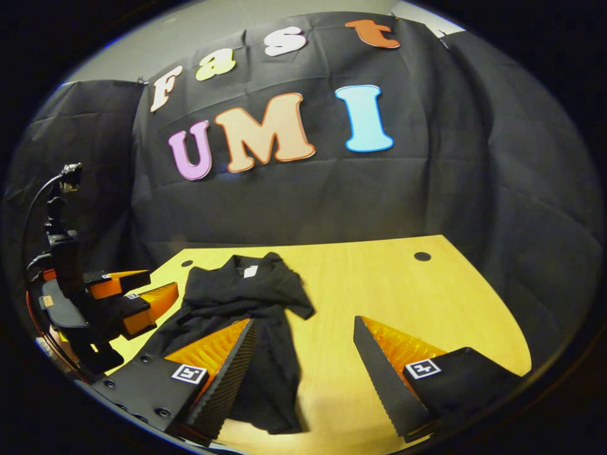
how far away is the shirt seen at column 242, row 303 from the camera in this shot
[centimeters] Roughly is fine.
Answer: 38
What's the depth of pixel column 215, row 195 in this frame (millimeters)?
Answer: 880
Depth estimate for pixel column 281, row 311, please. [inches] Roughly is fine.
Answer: 15
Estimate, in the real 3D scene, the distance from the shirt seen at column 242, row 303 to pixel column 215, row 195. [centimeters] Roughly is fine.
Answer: 67
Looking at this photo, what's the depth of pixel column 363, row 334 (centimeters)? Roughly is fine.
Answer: 12
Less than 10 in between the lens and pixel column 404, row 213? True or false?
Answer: False
